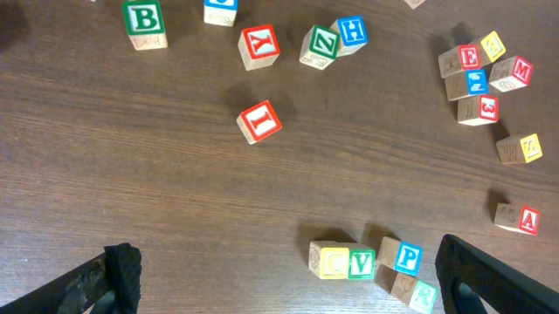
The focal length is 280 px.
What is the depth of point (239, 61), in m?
0.293
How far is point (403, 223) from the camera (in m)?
0.336
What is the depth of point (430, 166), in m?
0.352
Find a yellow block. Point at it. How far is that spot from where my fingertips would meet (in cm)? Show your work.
Where the fingertips would meet: pixel (276, 258), depth ~ 9.5 cm
Yellow block: pixel (492, 44), depth ~ 35.2 cm
Ahead = object depth - fingertip depth = 35.2 - 9.5 = 25.7 cm
Right of the fingertips ~ 26.8 cm
Down from the fingertips ~ -17.7 cm
Total distance = sqrt(ahead**2 + right**2 + down**2) = sqrt(25.7**2 + 26.8**2 + (-17.7)**2) = 41.1 cm
